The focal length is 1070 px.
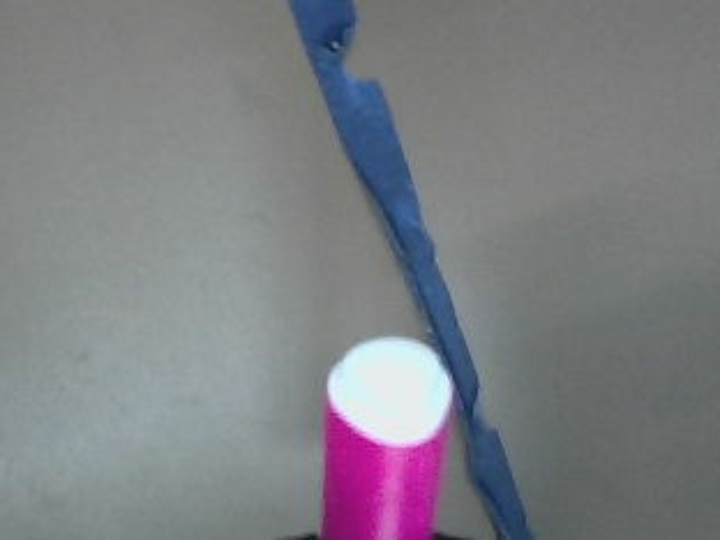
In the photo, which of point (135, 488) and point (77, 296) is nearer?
point (77, 296)

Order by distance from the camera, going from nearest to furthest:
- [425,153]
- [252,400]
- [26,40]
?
[26,40]
[425,153]
[252,400]

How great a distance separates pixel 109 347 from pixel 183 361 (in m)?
0.01

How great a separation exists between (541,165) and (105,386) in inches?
3.79

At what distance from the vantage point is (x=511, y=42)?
0.18 metres

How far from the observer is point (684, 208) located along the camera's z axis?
206 mm

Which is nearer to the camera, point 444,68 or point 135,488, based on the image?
point 444,68

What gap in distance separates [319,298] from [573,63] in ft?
0.21

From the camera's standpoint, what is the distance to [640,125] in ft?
0.64

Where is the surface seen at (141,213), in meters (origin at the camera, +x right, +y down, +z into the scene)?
(-0.039, -0.010, 0.191)

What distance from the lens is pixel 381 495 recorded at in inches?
5.27

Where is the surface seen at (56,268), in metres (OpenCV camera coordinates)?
(-0.056, 0.000, 0.196)

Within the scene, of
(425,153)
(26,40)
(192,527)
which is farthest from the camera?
(192,527)

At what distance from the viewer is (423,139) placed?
0.19m

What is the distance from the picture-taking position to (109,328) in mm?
206

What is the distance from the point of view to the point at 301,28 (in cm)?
17.4

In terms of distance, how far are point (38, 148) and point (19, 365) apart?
5.0cm

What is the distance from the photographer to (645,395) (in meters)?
0.23

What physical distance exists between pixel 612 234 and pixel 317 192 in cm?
5.8

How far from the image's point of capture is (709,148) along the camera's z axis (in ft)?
0.65

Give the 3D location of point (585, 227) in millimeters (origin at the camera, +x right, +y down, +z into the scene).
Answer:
(43, -8, 205)

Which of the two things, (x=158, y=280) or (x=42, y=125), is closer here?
(x=42, y=125)

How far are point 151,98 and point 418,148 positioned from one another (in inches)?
1.89
